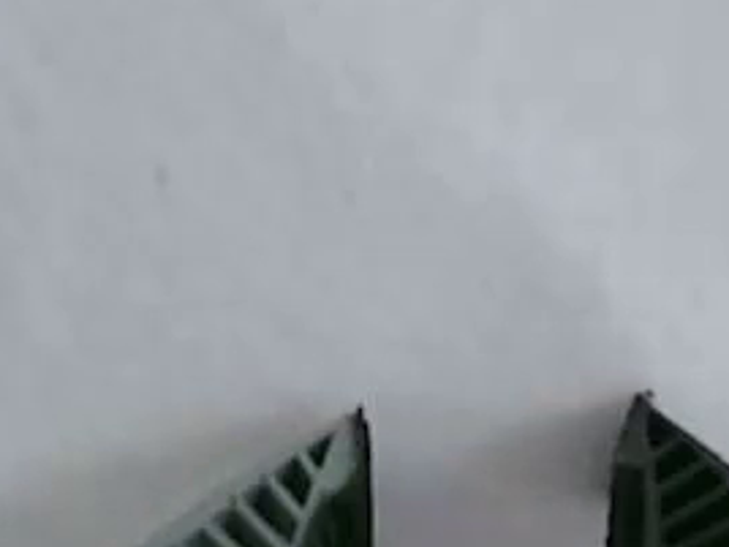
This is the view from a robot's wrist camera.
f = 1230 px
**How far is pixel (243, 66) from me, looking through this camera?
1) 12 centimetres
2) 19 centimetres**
1

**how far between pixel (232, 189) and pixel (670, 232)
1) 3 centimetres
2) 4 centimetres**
2

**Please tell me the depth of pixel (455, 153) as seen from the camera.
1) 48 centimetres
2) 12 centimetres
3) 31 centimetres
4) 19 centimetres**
2

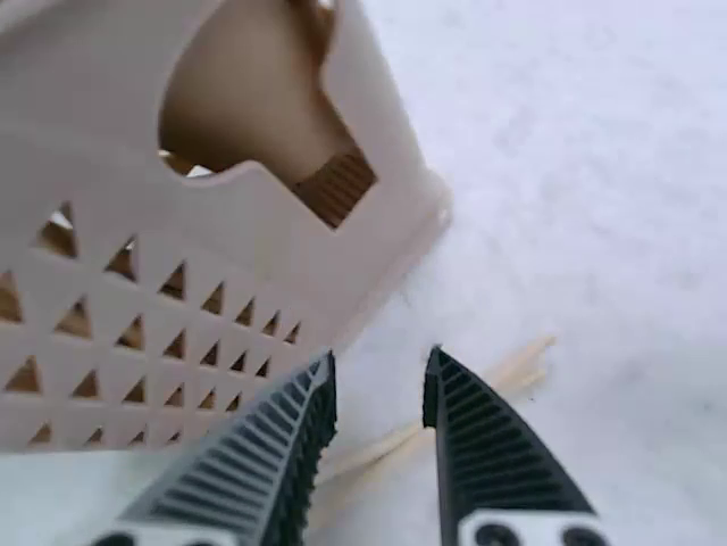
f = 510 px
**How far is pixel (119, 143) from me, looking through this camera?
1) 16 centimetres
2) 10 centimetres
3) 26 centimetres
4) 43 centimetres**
2

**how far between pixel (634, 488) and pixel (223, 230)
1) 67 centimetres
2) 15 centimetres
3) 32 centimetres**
2

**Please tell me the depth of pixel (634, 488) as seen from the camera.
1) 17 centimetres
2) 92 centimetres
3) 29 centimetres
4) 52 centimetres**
1

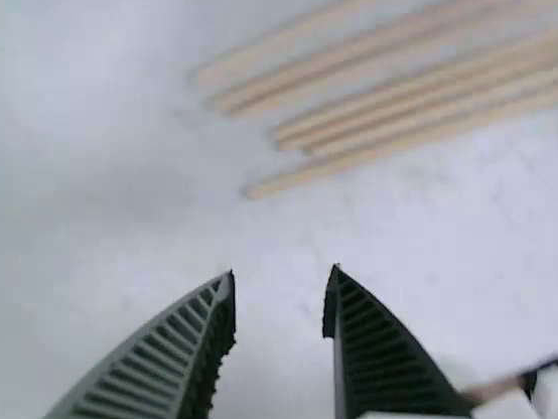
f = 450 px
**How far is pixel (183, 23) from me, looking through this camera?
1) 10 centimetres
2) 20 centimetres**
2

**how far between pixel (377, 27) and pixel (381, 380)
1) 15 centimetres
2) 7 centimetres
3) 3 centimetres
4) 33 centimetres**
1

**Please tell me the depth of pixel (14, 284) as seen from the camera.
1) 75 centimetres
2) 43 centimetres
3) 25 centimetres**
3

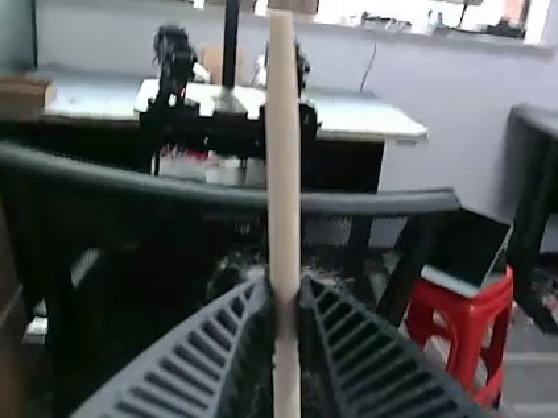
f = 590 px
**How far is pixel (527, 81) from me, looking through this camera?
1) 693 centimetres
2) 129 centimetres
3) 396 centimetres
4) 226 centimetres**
4

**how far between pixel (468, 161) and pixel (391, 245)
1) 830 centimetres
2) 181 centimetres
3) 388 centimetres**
2

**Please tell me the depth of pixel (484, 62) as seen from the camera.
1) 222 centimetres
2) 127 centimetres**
1

